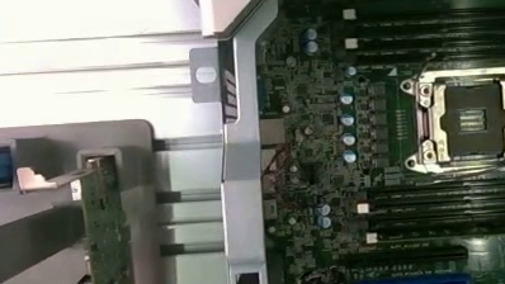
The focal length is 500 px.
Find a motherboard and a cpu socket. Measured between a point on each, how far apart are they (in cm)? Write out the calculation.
Motherboard: at (461, 148), depth ≈ 36.0 cm
Cpu socket: at (472, 113), depth ≈ 36.0 cm
Offset in the image plane ≈ 2.7 cm
Depth offset = 36.0 - 36.0 = 0.0 cm
Total distance = √(offset in the image plane² + depth offset²) = √(2.7² + 0.0²) = 2.7 cm
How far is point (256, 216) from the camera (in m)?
0.21
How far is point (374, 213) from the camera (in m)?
0.36
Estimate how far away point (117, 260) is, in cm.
32.8
